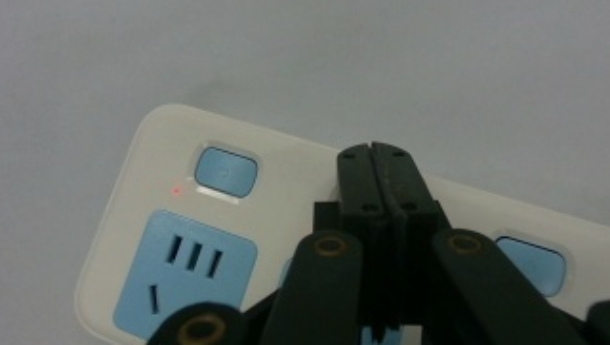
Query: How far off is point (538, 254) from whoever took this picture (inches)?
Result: 4.0 inches
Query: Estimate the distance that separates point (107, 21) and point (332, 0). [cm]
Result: 9.3 centimetres
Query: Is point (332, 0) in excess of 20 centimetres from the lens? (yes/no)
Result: No
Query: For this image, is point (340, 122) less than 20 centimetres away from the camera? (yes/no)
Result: Yes
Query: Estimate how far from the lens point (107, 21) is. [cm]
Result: 17.2 centimetres
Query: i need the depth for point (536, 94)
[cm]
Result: 13.4 centimetres
